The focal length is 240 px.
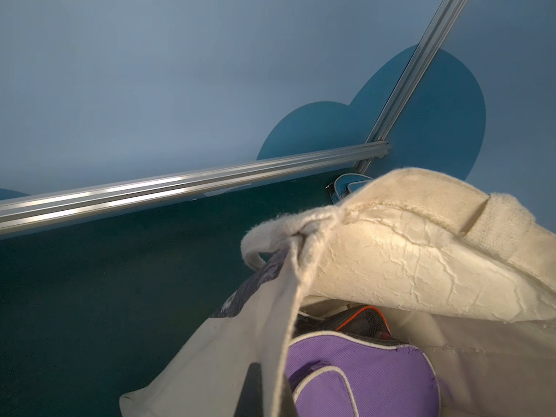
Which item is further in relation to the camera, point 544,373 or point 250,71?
point 250,71

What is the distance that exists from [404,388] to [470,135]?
0.59 m

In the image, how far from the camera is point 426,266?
0.16 meters

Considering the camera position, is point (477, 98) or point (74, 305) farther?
point (477, 98)

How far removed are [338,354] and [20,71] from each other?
42.1cm

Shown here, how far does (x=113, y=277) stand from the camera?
1.110 feet

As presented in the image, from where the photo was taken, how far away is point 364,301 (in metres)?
0.18

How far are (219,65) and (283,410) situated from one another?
42.1 cm

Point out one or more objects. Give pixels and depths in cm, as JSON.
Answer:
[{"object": "purple paddle cover", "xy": [363, 379], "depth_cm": 20.3}]

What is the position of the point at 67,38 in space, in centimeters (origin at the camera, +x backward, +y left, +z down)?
(-26.6, 23.5, -17.7)

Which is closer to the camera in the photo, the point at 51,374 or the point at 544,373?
the point at 544,373

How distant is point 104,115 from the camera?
334 millimetres

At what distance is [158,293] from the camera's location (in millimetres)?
343

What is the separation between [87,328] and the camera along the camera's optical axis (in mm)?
288

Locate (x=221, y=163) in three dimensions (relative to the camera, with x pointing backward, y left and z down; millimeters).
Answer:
(-502, 119, -86)

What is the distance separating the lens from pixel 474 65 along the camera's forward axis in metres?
0.57

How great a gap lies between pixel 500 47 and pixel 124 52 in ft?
2.27

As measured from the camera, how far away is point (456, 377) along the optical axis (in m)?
0.24
